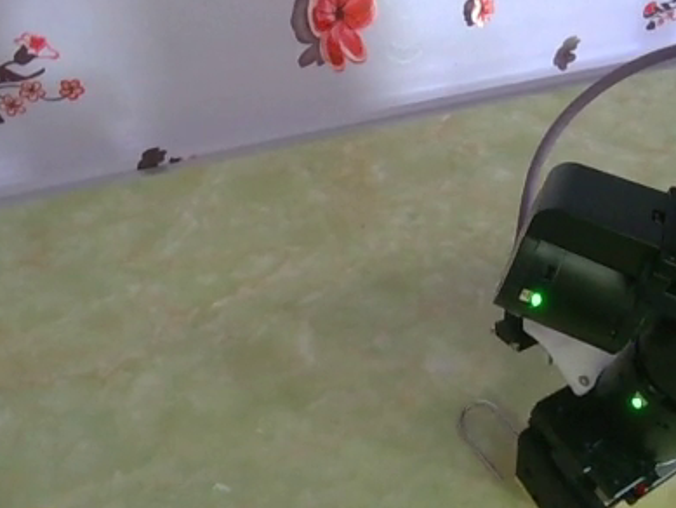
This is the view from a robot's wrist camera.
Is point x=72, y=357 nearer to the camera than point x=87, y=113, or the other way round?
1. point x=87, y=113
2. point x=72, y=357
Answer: 2.
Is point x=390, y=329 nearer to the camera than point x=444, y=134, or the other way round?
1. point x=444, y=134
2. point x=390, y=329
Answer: 2.
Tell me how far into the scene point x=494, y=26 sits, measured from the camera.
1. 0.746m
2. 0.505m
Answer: 1.
